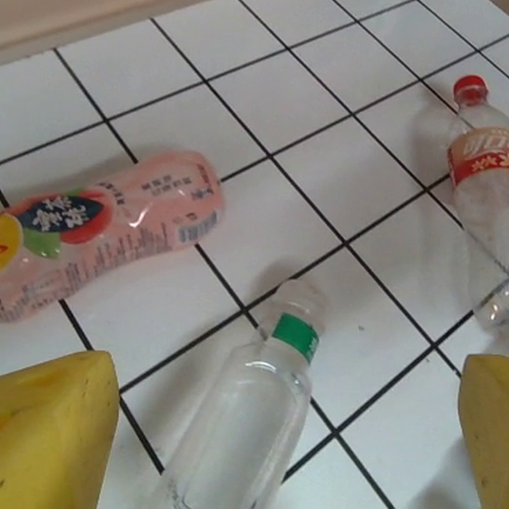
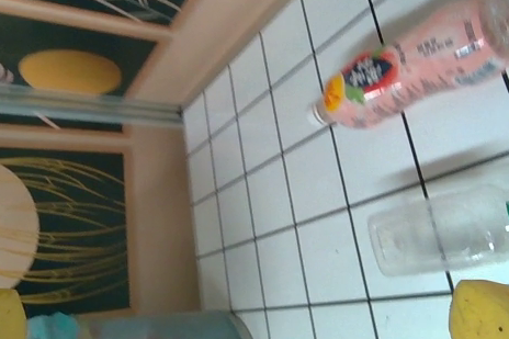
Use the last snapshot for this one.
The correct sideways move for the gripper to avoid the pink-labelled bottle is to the left.
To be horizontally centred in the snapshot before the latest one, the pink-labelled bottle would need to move right.
